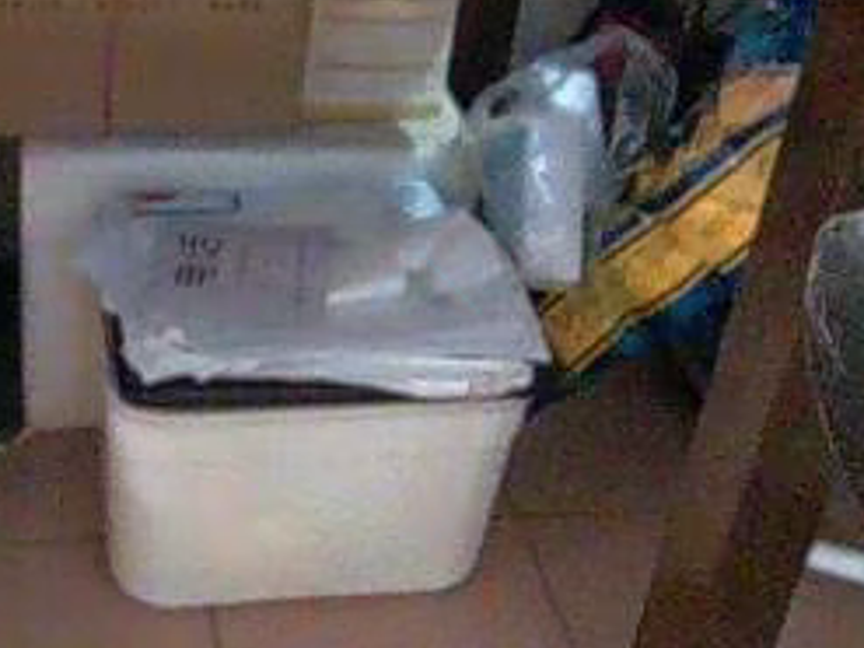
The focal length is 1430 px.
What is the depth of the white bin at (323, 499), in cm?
107.0
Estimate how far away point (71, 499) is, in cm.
115.8
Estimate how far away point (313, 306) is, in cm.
99.5
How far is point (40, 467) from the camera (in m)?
1.186
